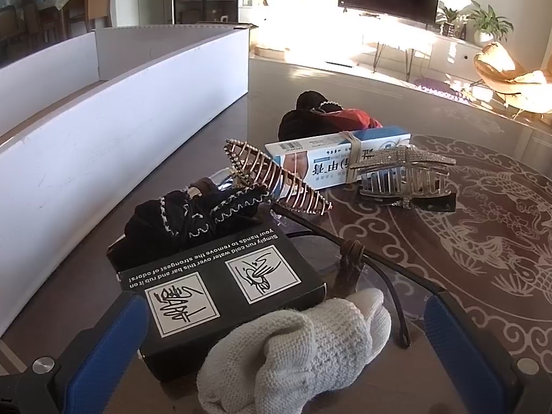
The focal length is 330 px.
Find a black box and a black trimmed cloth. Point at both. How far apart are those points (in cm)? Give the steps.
Black box: pixel (216, 284), depth ~ 16.2 cm
Black trimmed cloth: pixel (189, 212), depth ~ 19.0 cm
Offset in the image plane ~ 4.2 cm
Depth offset = 19.0 - 16.2 = 2.8 cm
Total distance = sqrt(offset in the image plane**2 + depth offset**2) = sqrt(4.2**2 + 2.8**2) = 5.0 cm
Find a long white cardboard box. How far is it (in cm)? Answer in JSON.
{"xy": [39, 145], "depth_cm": 16.1}
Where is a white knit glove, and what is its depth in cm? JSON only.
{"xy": [292, 362], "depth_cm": 11.4}
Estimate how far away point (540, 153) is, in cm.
40.5
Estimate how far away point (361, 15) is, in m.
2.44
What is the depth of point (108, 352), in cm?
7.6
